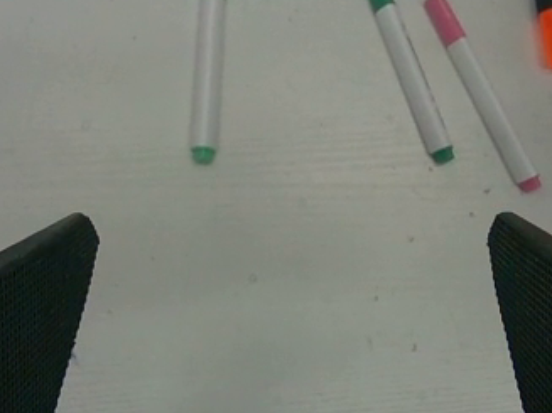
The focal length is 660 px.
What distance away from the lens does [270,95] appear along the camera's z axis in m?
0.36

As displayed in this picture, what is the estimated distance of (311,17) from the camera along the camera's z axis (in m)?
0.36

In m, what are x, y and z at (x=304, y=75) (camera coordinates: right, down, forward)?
(0.016, -0.073, 0.359)

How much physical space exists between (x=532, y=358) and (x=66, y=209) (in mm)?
276

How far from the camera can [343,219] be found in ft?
1.15

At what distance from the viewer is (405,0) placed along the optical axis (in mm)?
365

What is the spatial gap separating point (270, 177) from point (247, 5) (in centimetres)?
9.8

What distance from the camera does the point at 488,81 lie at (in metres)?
0.35

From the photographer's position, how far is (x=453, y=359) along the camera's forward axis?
1.127 ft

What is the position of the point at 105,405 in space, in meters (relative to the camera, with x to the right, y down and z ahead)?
(-0.084, 0.098, 0.339)

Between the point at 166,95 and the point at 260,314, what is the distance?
0.13m

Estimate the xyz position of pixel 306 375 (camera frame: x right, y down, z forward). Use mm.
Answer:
(16, 85, 342)

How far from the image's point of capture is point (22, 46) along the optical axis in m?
0.36

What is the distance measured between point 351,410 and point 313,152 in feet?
0.44

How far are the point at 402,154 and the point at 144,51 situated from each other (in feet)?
0.50

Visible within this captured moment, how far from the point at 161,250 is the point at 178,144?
0.06 metres

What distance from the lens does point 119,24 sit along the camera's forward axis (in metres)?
0.36

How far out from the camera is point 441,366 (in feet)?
1.13
